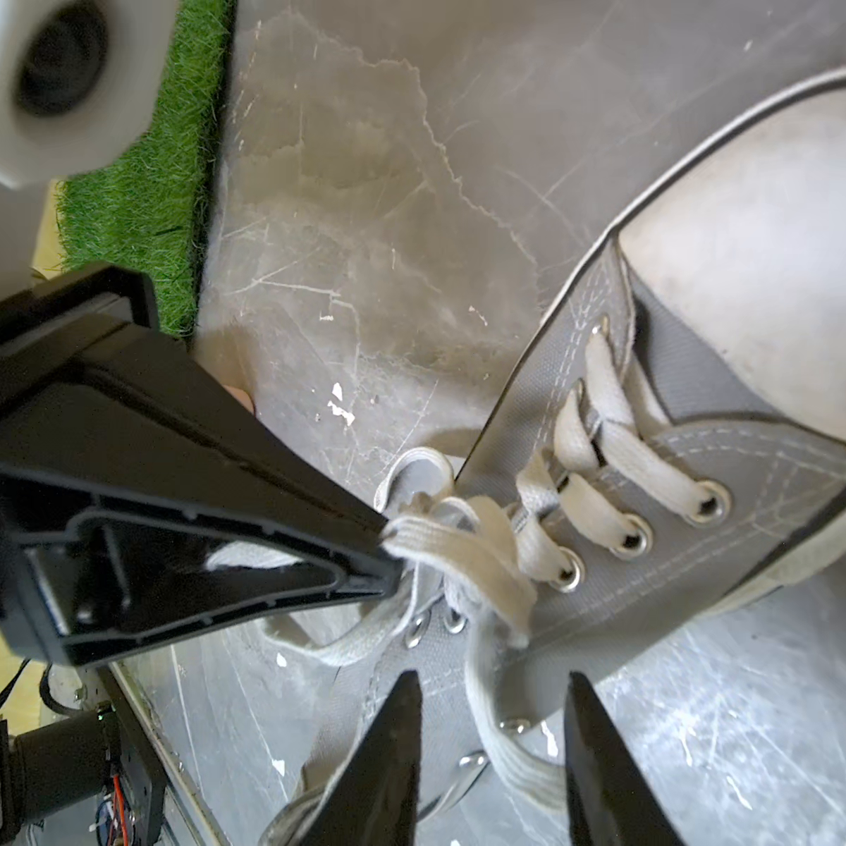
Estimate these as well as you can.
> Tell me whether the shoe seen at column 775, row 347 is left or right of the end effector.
Right, no doubt.
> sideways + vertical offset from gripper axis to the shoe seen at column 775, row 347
The gripper should go 5.4 centimetres right and 6.0 centimetres up.
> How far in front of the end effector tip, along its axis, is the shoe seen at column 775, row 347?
2.4 centimetres in the pointing direction.
